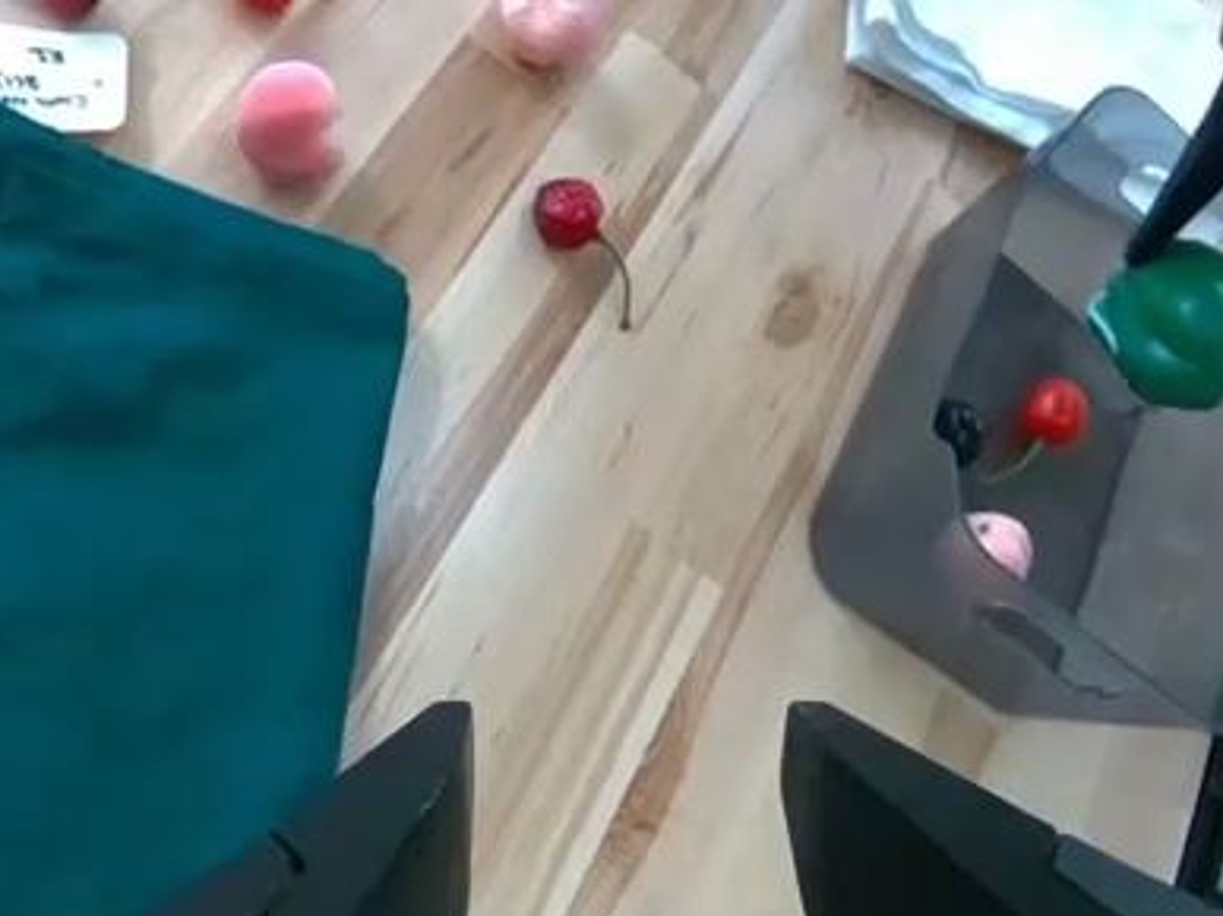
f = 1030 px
Input: If a detector's box slid from the toy near <289, 112> onto the small white tag near <52, 74> by mistake, did it slide right or left?
Output: left
Input: Which direction would be a mistaken instruction for sliding from the toy near <289, 112> over to the small white tag near <52, 74> in this image, right or left?
Output: right
